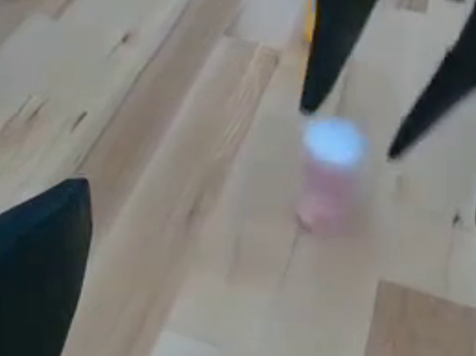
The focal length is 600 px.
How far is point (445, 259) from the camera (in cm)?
29.5
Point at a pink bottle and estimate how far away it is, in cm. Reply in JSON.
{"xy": [336, 146], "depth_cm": 26.7}
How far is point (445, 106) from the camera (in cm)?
24.6
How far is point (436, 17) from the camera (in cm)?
44.0
